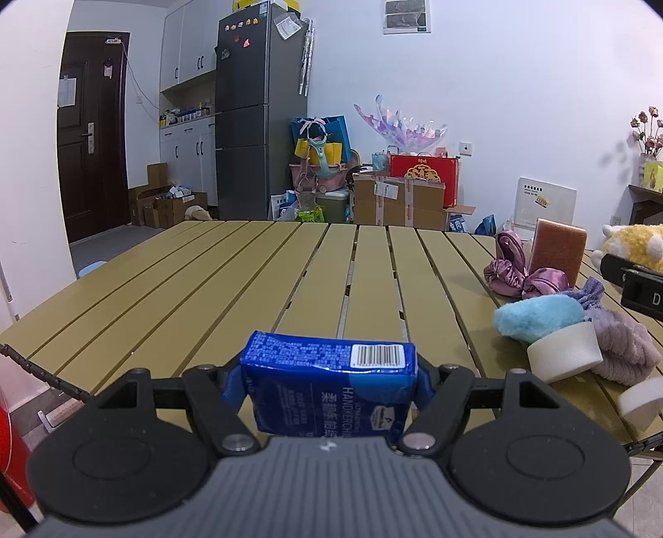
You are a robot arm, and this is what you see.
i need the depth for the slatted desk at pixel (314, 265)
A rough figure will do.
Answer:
42 cm
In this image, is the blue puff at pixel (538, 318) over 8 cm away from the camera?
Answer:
yep
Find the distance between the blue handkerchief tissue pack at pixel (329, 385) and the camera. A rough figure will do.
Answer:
11 cm
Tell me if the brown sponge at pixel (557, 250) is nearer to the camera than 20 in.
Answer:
yep
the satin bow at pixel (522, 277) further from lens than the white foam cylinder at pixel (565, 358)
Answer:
yep
